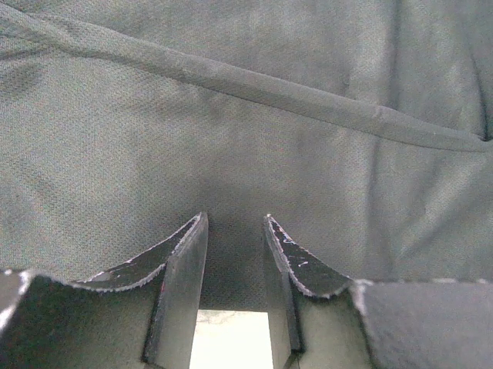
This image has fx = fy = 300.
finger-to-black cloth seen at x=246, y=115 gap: 6 cm
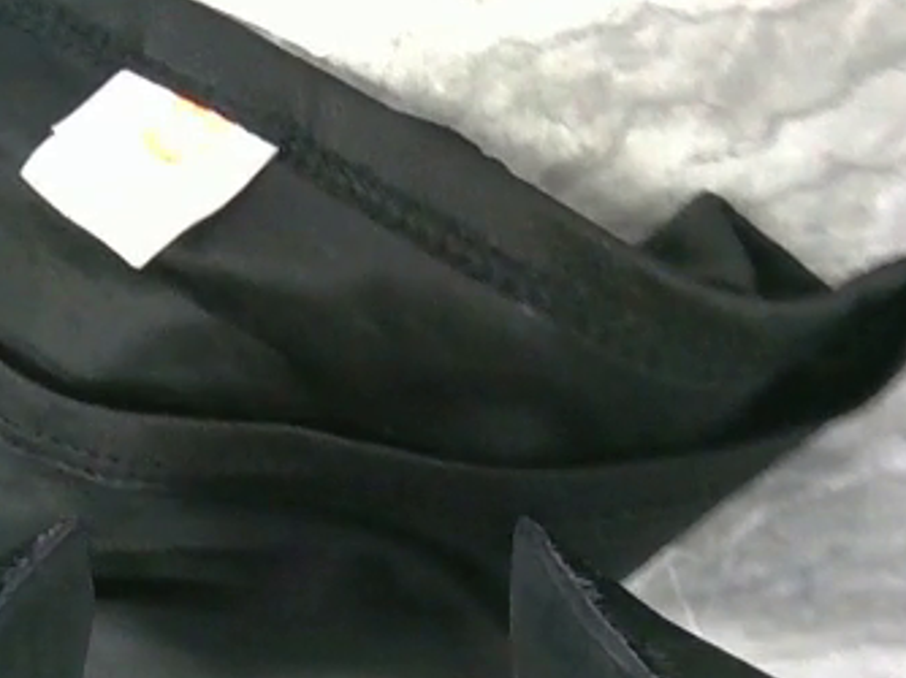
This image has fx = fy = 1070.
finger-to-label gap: 6 cm
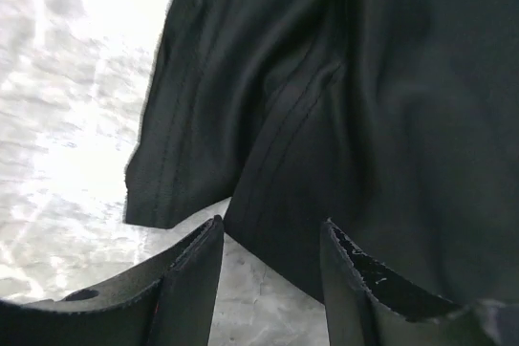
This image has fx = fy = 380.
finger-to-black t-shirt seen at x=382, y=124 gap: 7 cm
